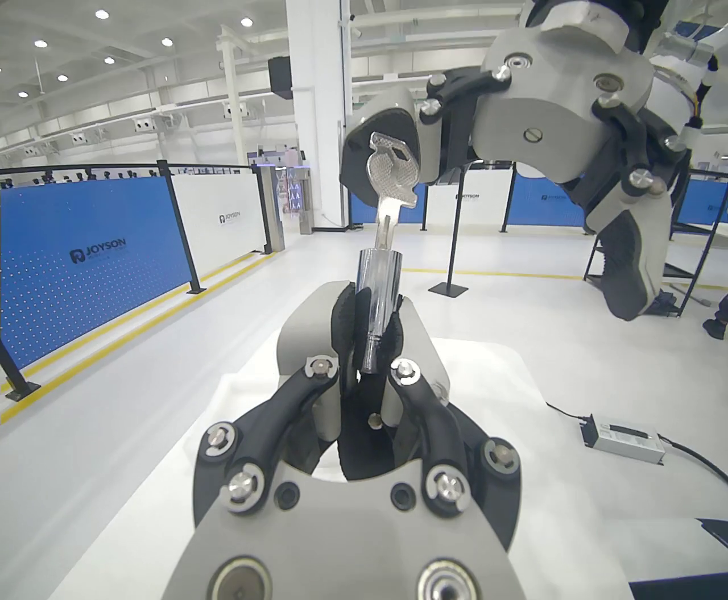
> What distance is the key at (x=393, y=176) from the camera at? Round it.
12 centimetres
> how far away is the lock at (x=376, y=284) from the camera in this shot
Round it.
11 centimetres
> Check: the spot at (x=558, y=28) nearer than 6 centimetres to camera? Return a boolean.
False
> Tell me the distance from the viewpoint to the spot at (x=303, y=342). Round it.
8 centimetres
> how much farther is the spot at (x=304, y=132) compared to the spot at (x=140, y=309)
Round it.
198 centimetres
> Range to the spot at (x=590, y=248)? Round it.
365 centimetres
